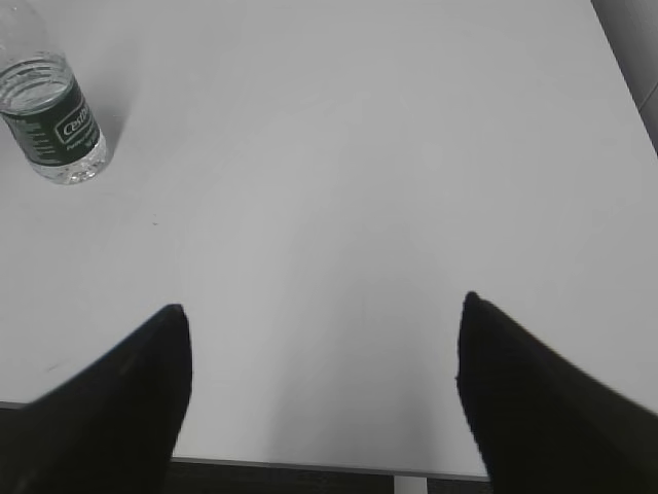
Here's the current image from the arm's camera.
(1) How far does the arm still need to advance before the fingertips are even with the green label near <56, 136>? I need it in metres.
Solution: Roughly 0.263 m
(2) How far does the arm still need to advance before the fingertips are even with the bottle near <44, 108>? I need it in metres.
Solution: Roughly 0.253 m
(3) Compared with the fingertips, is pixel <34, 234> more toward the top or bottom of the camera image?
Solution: Top
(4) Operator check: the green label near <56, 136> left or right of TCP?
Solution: Left
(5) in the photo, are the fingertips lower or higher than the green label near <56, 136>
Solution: Lower
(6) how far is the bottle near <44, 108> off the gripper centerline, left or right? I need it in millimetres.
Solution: Left: 186 mm
